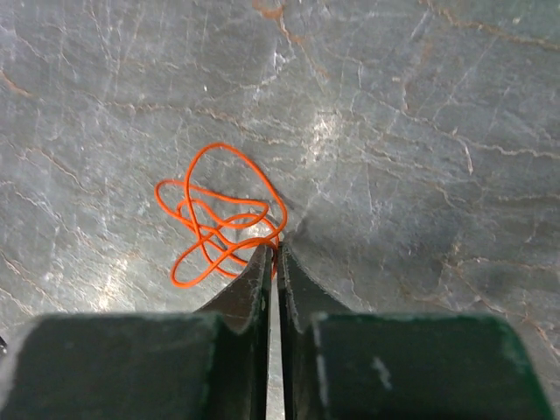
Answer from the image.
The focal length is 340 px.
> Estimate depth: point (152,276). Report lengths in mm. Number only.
194
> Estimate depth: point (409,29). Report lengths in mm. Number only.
127
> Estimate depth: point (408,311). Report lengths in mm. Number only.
141
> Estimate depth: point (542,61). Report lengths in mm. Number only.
113
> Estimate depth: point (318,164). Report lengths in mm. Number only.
148
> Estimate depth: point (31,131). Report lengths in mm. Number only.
218
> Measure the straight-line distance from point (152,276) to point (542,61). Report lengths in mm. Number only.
199
